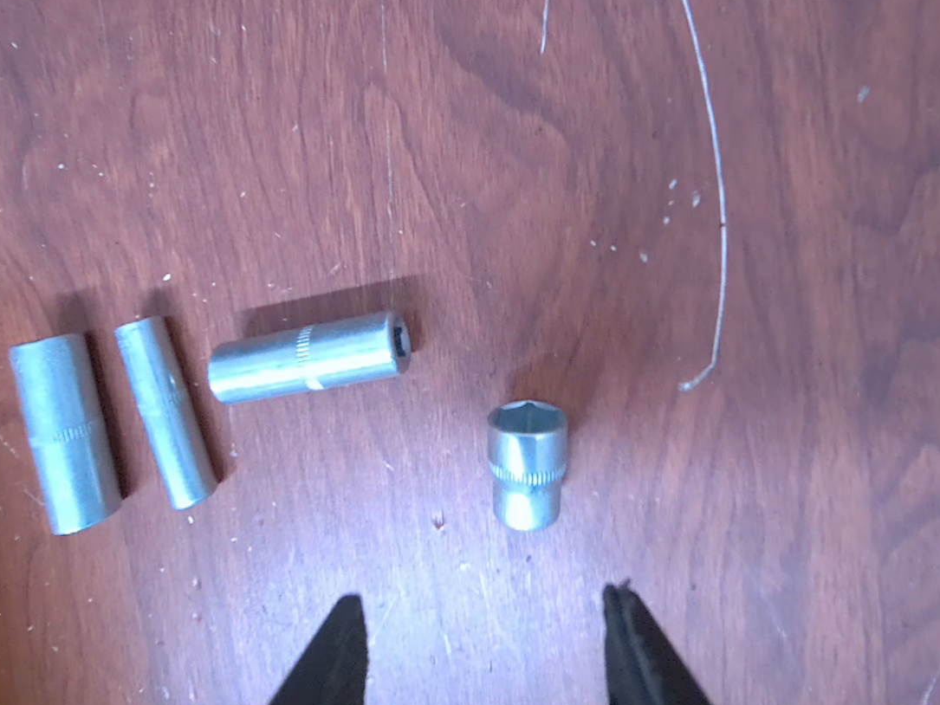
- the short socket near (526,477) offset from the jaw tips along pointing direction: 34 millimetres
